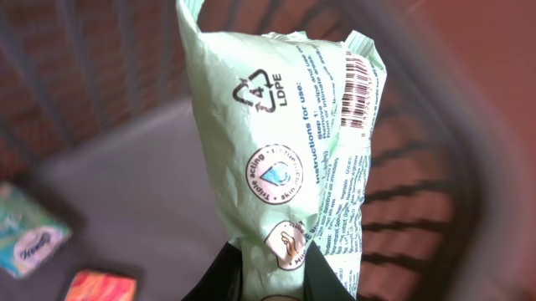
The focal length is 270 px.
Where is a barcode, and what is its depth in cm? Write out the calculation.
Position in the image: (358, 88)
Endpoints: (357, 56), (357, 127)
Span in pixels = 127 − 56 = 71 px
True span ≈ 2.6 cm
Depth = focal length × true span ÷ span in pixels = 270 × 2.6 ÷ 71 = 9.9 cm
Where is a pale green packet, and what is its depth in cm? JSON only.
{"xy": [287, 88], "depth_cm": 7.1}
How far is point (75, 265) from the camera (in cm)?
26.7
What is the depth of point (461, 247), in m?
0.162
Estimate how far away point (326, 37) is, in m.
0.231
